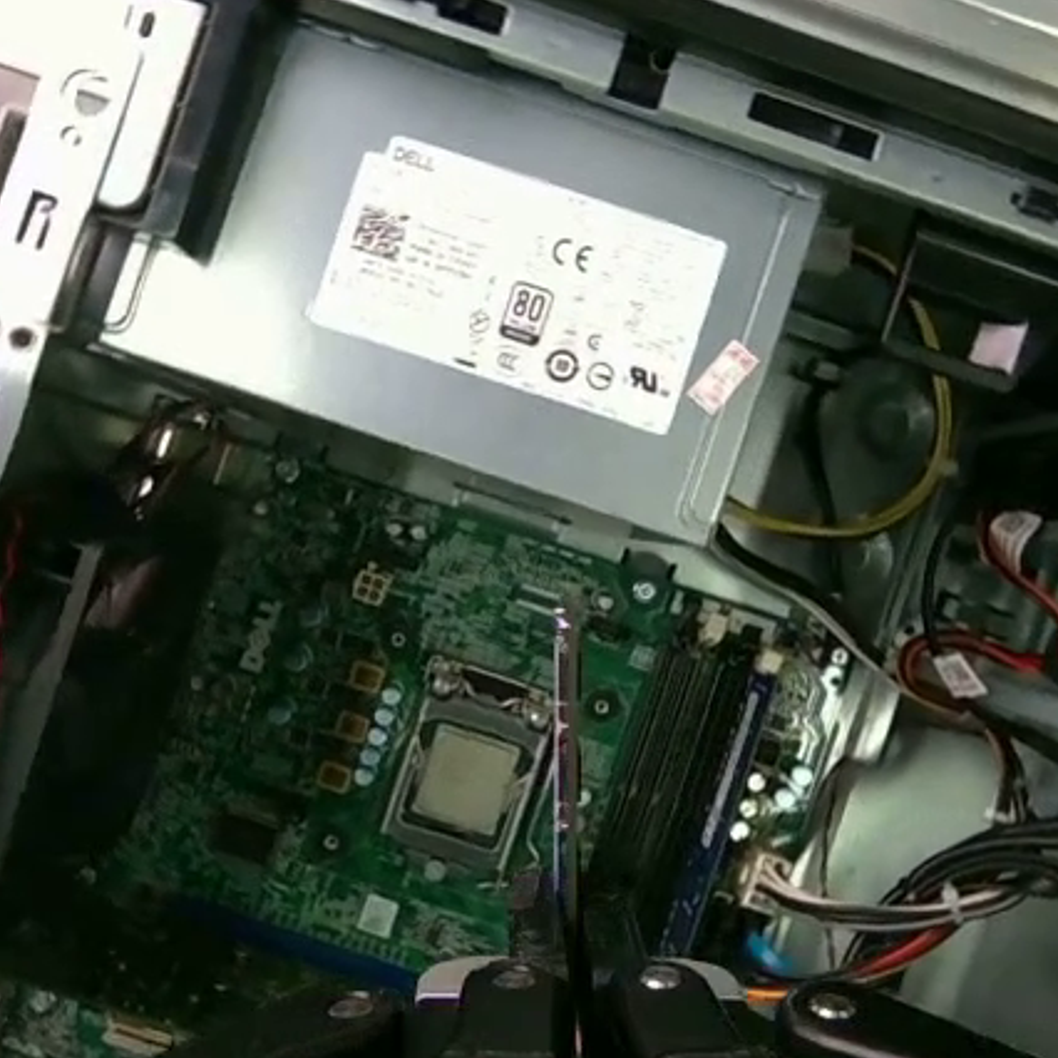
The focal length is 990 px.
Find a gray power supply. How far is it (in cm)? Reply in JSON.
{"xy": [485, 291], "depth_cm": 20.4}
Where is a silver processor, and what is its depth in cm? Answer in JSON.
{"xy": [458, 778], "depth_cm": 33.9}
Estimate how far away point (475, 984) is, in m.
0.11
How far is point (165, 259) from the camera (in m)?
0.20
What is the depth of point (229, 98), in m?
0.20
